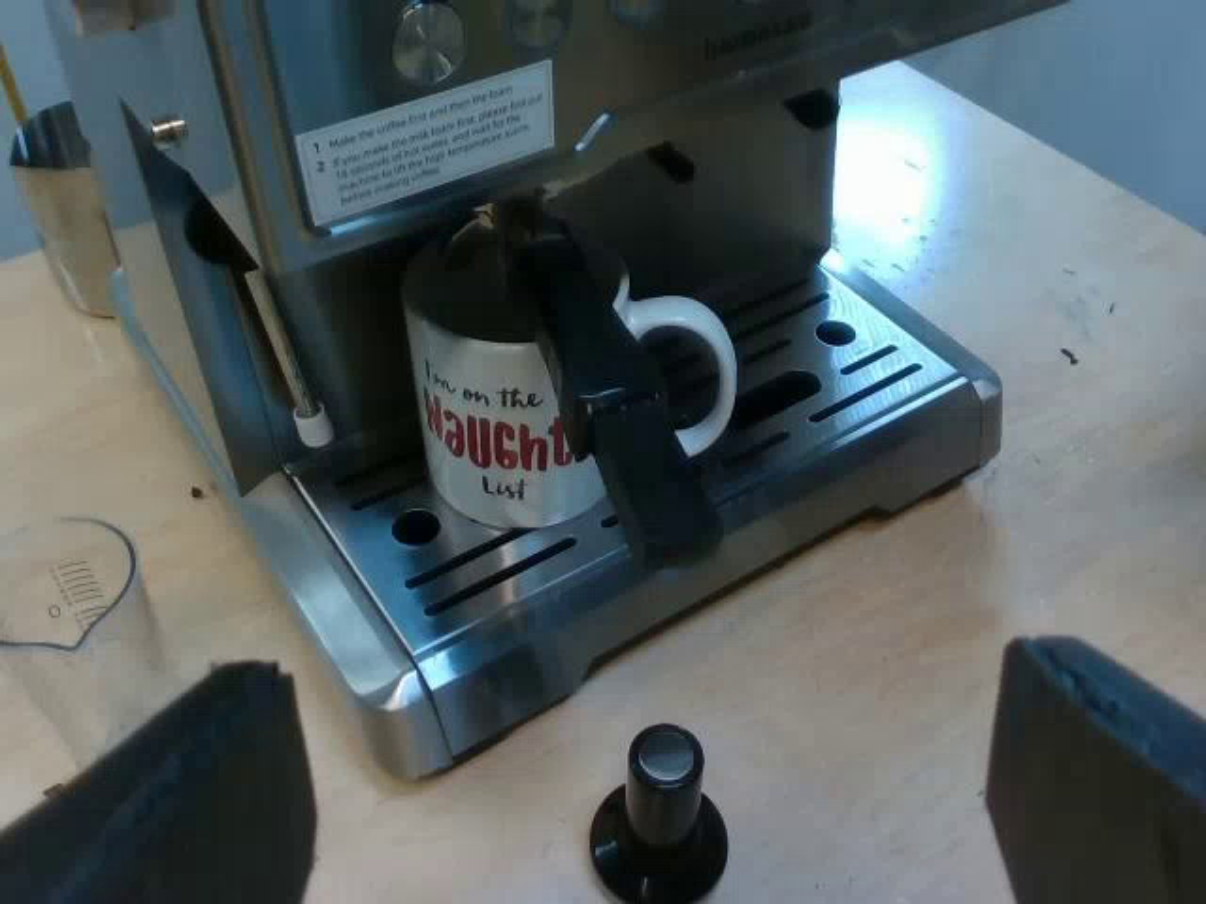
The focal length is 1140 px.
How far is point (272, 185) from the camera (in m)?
0.265
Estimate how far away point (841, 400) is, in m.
0.507
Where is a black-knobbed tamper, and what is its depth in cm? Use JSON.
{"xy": [660, 812], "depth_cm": 37.4}
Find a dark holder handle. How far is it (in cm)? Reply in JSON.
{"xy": [622, 435], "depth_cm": 28.9}
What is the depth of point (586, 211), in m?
0.473
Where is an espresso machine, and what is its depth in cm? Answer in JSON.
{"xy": [564, 113], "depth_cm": 30.0}
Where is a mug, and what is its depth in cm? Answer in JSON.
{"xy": [500, 407], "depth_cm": 39.8}
